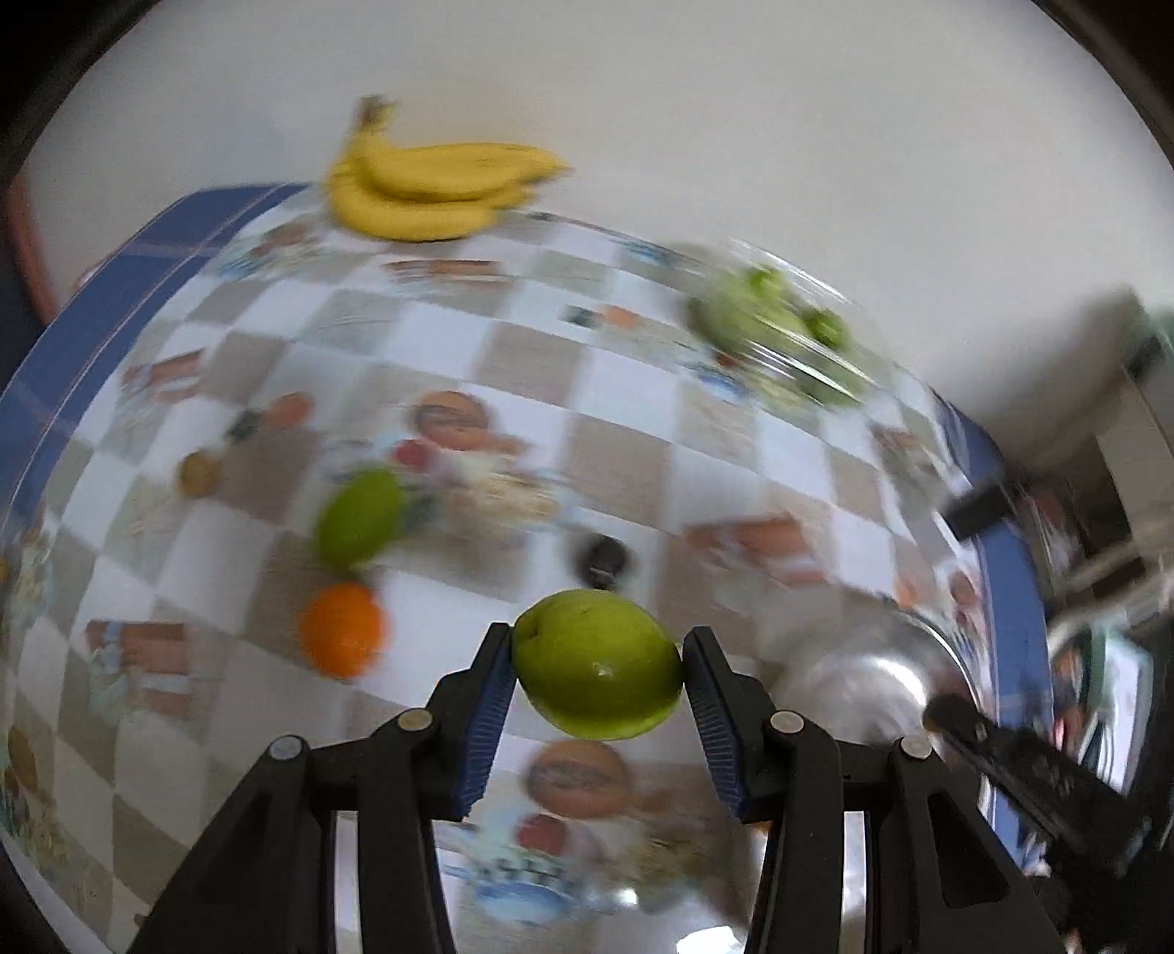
Prompt: If a robot that mixes up left and right were told to grab the one on the left in this view, which of the dark fruit seen at <604, 558> or the green mango would it grab?
Response: The dark fruit.

Prompt: Assuming identical actual sizes, which would cover more pixels: the dark fruit seen at <604, 558> or the green apple?
Response: The green apple.

Prompt: If a spotlight sweeping sideways lit the dark fruit seen at <604, 558> first and then the green mango, which way was it moving, left or right?
Response: Left.

Prompt: If depth is the z coordinate along the optical axis, pointing away from the lens, is the depth of the green mango lower than that of the green apple?
Response: No.

Prompt: If you slide a sheet of paper down over the printed photo from its top edge, which of the green apple or the green mango gets hidden first?
Response: The green mango.

